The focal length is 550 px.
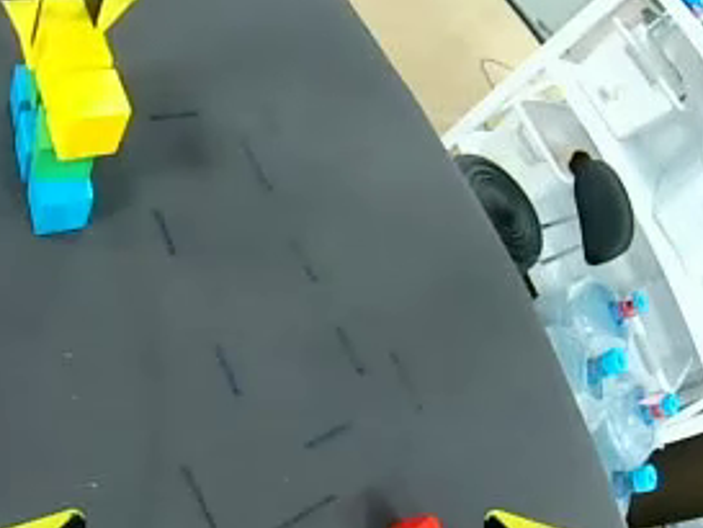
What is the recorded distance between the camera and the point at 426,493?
0.322m

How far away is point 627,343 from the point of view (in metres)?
1.230

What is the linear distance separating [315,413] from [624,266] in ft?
4.507

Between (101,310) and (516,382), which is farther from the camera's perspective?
(516,382)

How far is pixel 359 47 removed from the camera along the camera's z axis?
50.9cm

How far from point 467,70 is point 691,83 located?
1024mm

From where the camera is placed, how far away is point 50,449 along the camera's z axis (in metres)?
0.218

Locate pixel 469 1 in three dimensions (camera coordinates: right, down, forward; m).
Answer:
(0.651, -1.423, 2.647)

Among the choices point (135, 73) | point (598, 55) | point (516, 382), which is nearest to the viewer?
point (135, 73)

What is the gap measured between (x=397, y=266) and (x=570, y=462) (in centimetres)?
22.3

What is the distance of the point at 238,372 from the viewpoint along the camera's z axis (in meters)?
0.292

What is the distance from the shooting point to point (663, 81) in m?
1.196

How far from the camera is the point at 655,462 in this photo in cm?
145.0

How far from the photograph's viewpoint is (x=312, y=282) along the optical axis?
34.8cm

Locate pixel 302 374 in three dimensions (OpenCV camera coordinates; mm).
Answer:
(-28, 65, 313)

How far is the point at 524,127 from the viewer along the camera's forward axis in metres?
1.530

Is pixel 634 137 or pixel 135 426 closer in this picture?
pixel 135 426

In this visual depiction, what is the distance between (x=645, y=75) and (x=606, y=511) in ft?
3.973

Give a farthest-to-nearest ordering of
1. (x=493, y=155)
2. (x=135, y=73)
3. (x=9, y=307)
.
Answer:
(x=493, y=155), (x=135, y=73), (x=9, y=307)

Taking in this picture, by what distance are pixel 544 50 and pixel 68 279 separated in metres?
1.485

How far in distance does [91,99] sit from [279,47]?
259mm

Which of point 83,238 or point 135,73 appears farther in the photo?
point 135,73

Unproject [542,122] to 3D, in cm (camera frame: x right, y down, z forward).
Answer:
(58.5, -44.4, 156.7)
